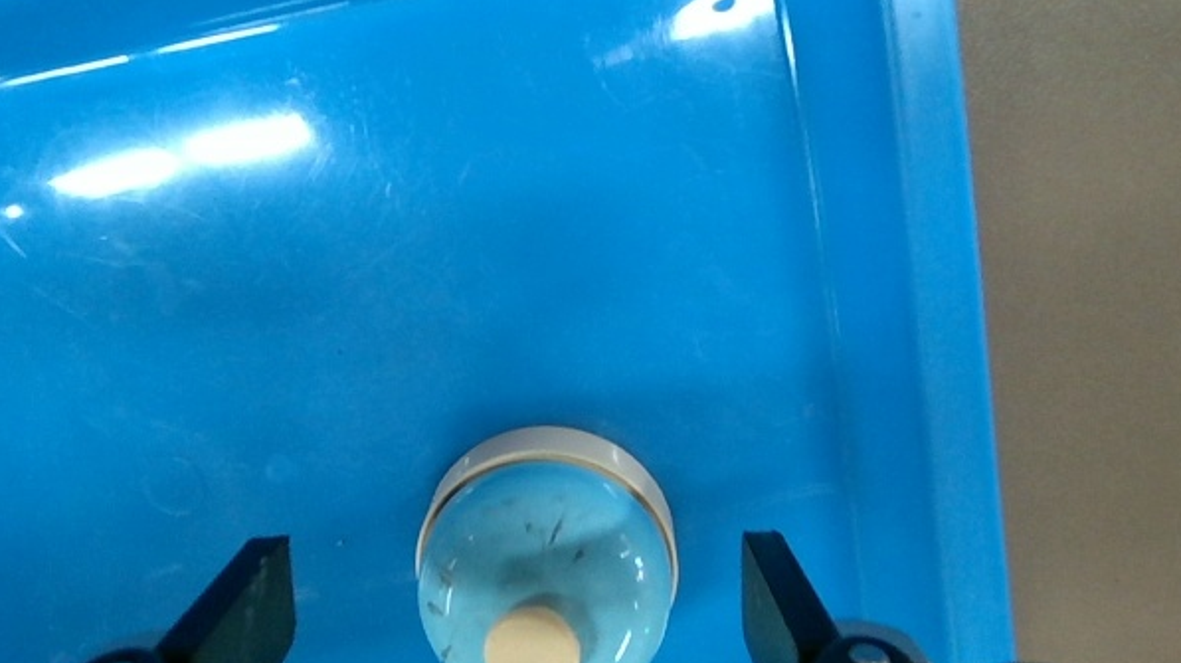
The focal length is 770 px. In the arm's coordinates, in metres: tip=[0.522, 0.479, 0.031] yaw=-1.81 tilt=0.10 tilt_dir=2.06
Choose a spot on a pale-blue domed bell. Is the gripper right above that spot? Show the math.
Pale-blue domed bell: pixel (550, 568)
Going straight down, the gripper lands at: (516, 546)
Error right in the picture ~ 0.008 m
Error up in the picture ~ -0.002 m
Picture right, in the arm's axes = (cos(yaw), sin(yaw)) = (cos(-1.81), sin(-1.81)) = (-0.237, -0.972)
Picture up, in the arm's axes = (-sin(yaw), cos(yaw)) = (0.972, -0.237)
Move = error right * picture right + error up * picture up = 0.008 * (-0.237, -0.972) + (-0.002) * (0.972, -0.237) = (-0.004, -0.007) m
Target = tip + move = (0.522, 0.479) + (-0.004, -0.007) = (0.518, 0.472) m
Length of the move = sqrt((-0.004)**2 + (-0.007)**2) = 0.008 m
Lined up (within 0.02 m)? 0.008 < 0.02, so yes
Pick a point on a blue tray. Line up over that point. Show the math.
Blue tray: pixel (918, 189)
Going straight down, the gripper lands at: (516, 546)
Error right in the picture ~ 0.079 m
Error up in the picture ~ 0.077 m
Picture right, in the arm's axes = (cos(yaw), sin(yaw)) = (cos(-1.81), sin(-1.81)) = (-0.237, -0.972)
Picture up, in the arm's axes = (-sin(yaw), cos(yaw)) = (0.972, -0.237)
Move = error right * picture right + error up * picture up = 0.079 * (-0.237, -0.972) + 0.077 * (0.972, -0.237) = (0.056, -0.095) m
Target = tip + move = (0.522, 0.479) + (0.056, -0.095) = (0.578, 0.384) m
Length of the move = sqrt(0.056**2 + (-0.095)**2) = 0.110 m
Lined up before moving (within 0.02 m)? 0.110 >= 0.02, so no
